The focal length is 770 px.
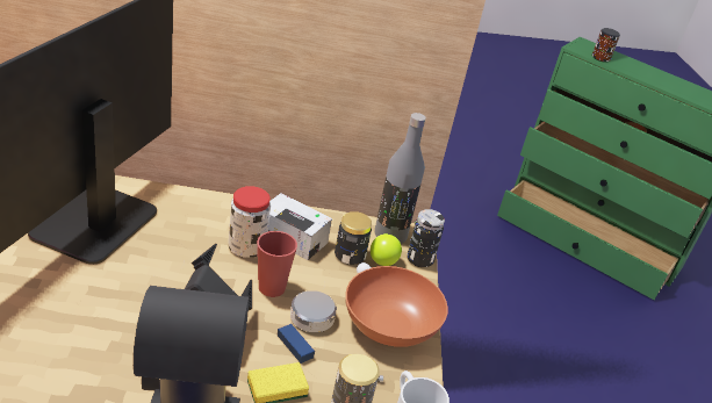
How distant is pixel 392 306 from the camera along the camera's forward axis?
1.52 m

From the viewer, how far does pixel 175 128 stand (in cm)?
187.6

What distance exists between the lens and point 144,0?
1474 mm

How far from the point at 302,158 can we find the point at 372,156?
0.17 meters

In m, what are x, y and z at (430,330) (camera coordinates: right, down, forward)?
(0.141, 0.244, 1.452)

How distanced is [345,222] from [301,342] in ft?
0.94

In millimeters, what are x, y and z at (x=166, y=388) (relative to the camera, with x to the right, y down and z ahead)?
(-220, 218, 900)

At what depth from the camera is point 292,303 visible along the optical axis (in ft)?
4.73

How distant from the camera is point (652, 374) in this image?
266.3 centimetres

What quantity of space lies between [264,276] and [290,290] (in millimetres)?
77

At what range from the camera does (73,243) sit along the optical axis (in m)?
1.51

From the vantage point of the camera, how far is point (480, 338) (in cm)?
267.7

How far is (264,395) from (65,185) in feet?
1.80

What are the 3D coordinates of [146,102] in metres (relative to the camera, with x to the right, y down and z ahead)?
(-0.432, -0.204, 1.607)

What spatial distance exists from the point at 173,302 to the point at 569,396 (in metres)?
1.98

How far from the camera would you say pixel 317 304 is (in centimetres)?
144.4

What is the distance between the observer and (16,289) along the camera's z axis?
55.36 inches
